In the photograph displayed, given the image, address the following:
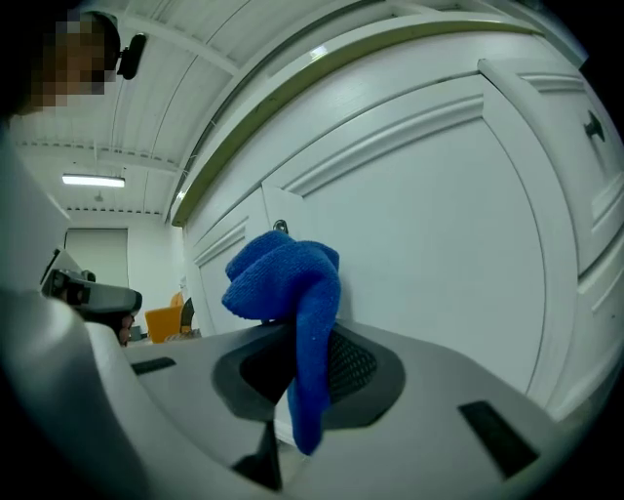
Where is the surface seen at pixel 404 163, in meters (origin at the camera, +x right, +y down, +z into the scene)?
(0.073, -0.065, 0.097)

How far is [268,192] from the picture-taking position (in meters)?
0.165

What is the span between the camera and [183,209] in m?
0.287

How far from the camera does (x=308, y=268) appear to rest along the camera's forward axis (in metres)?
0.086

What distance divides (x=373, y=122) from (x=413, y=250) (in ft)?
0.382

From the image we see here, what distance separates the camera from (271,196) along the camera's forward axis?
0.163 m

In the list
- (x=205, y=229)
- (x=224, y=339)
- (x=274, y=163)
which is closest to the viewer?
(x=224, y=339)

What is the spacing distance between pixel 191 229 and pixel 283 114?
0.325 m

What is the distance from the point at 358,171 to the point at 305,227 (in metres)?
0.070

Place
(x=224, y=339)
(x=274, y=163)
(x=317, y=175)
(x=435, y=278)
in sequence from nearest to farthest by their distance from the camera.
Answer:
(x=224, y=339) < (x=435, y=278) < (x=317, y=175) < (x=274, y=163)

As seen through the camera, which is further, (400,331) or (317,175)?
(317,175)

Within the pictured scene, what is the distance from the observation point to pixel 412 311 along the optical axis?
96 mm

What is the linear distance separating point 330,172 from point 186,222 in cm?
40.6

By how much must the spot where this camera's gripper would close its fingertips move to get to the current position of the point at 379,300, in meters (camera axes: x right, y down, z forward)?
(0.062, -0.008, 0.003)

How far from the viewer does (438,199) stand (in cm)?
8.7

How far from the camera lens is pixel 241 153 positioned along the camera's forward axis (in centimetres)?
19.6

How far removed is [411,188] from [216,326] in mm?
379

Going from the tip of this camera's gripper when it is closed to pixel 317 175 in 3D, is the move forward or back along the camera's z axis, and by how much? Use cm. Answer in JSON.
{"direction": "forward", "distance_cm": 2.8}

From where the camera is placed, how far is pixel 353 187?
119 mm

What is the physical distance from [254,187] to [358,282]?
16.8 cm

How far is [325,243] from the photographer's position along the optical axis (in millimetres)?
133

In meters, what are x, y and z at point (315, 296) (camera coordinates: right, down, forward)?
(0.002, 0.030, 0.084)

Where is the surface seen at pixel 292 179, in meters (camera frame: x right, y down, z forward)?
(-0.021, -0.070, 0.148)

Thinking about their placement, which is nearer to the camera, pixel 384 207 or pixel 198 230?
pixel 384 207

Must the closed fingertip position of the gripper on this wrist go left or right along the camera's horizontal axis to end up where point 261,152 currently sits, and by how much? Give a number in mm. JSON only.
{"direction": "left", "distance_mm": 61}

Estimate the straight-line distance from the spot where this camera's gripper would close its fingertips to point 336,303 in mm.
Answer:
34

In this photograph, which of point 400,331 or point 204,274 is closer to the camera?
point 400,331
